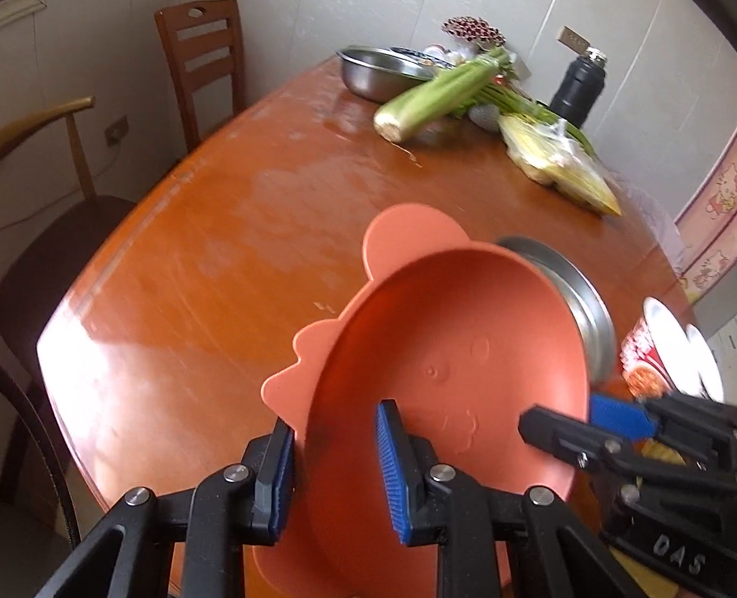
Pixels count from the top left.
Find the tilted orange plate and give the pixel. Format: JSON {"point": [447, 379]}
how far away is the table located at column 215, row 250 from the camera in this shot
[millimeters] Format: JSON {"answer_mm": 200}
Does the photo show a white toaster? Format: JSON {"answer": false}
